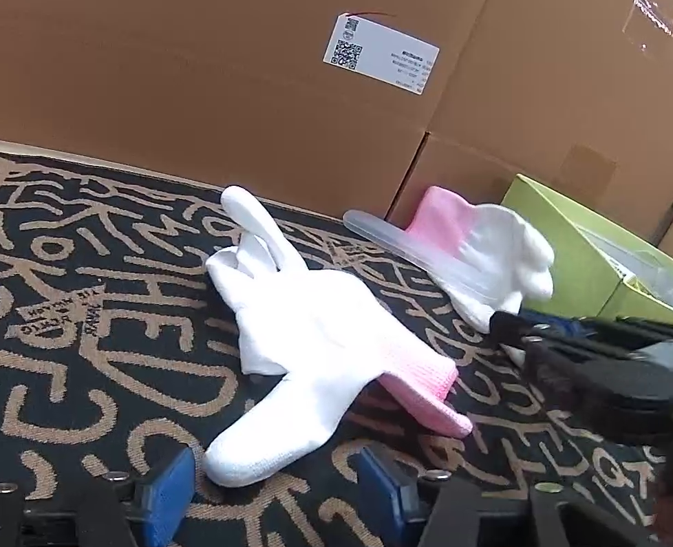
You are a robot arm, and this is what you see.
depth order the spot at pixel column 190, row 186 vs the spot at pixel column 88, row 280 - farther - The spot at pixel column 190, row 186
the spot at pixel column 158, row 406 vs the spot at pixel column 177, row 270 farther - The spot at pixel column 177, row 270
the spot at pixel column 6, row 221 range from camera - 23 cm
the spot at pixel column 370, row 405 depth (from camera) - 23 cm
straight-line distance the spot at pixel column 88, row 280 to the spot at pixel column 370, row 405 - 14 cm
the spot at pixel column 31, row 278 z distance from camera - 20 cm
